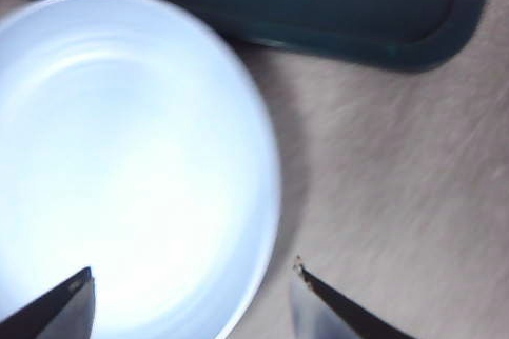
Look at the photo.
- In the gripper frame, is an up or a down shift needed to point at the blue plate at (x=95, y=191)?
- down
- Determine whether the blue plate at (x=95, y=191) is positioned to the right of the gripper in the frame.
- nope
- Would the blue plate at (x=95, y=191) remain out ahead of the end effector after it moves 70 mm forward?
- yep
